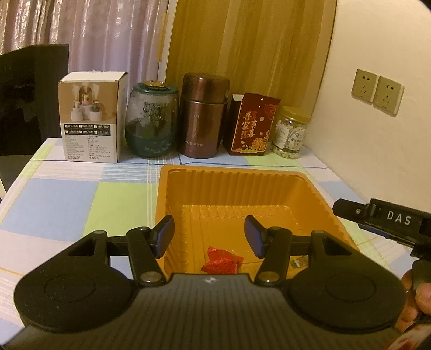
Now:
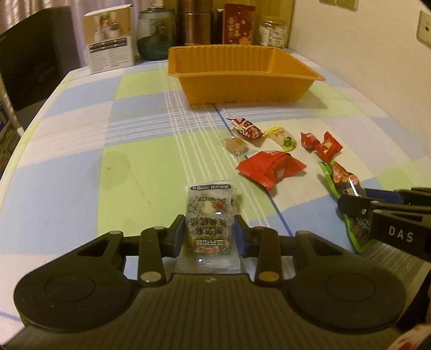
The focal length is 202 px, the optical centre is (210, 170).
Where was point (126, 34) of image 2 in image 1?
[110, 121]
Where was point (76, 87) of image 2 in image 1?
[43, 183]
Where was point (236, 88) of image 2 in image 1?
hidden
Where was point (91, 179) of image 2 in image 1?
out of view
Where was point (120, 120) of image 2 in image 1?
hidden
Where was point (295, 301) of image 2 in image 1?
on the gripper
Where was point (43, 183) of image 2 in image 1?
out of view
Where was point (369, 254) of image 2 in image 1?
out of view
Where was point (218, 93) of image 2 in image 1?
hidden
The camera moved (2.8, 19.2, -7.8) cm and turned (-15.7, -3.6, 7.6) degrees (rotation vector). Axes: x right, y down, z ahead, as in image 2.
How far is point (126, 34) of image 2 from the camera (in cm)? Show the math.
Same point in image 1: (110, 121)
Lens distortion: too large to triangulate
Depth by eye ~ 40.9 cm
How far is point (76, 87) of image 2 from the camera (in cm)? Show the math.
Same point in image 1: (43, 183)
Lens distortion: too large to triangulate
Depth by eye ~ 39.6 cm
